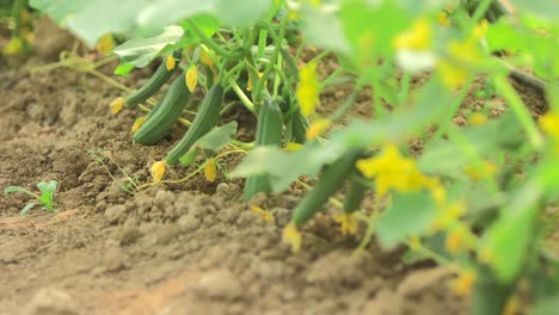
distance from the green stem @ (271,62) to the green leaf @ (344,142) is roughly 0.39 meters
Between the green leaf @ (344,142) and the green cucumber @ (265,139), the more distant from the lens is the green cucumber.
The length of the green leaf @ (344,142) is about 0.20 meters.
